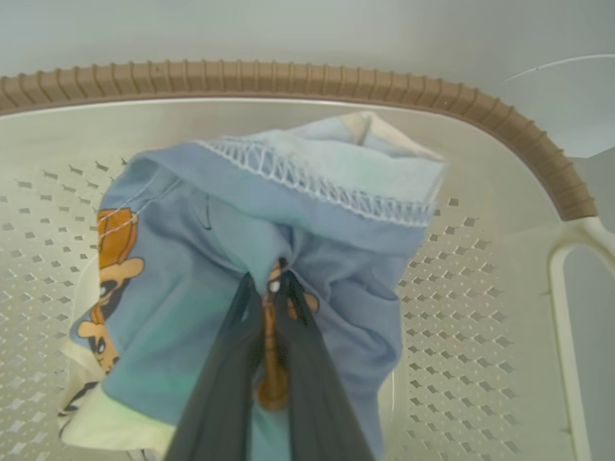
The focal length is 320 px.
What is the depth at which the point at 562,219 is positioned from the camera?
127 millimetres

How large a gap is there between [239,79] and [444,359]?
0.194m

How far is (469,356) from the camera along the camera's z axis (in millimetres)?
185

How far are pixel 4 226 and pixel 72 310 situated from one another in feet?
0.279

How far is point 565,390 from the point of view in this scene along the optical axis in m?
0.134

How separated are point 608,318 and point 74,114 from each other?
391 millimetres

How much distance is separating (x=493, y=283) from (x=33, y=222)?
0.784 feet

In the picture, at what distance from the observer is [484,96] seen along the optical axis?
0.123 meters

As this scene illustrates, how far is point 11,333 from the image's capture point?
0.158 meters

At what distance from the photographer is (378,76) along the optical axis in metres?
0.119

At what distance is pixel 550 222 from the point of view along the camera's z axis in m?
0.132

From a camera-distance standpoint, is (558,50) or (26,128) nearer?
(26,128)

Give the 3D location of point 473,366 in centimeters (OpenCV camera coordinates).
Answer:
(9.1, 7.5, 18.2)

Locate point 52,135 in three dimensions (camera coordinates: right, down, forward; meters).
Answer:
(-0.102, -0.038, 0.114)

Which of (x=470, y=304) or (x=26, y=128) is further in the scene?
(x=470, y=304)

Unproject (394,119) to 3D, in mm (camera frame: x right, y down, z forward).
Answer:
(35, -45, 131)

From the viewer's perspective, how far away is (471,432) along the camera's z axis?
0.181 metres

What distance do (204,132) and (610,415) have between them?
0.366 metres

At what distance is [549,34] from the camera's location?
5.65 inches

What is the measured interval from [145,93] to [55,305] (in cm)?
16.4

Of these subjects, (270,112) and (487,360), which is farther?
(487,360)
